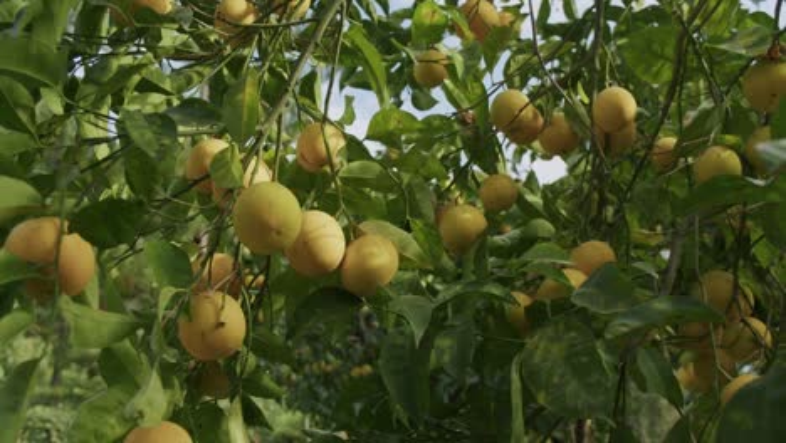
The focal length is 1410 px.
| the yellow orange fruit at column 267, row 217 aperture needed (feet) | 0.2 |
| the green leaf at column 662, row 314 major axis length (feet) | 0.3 |
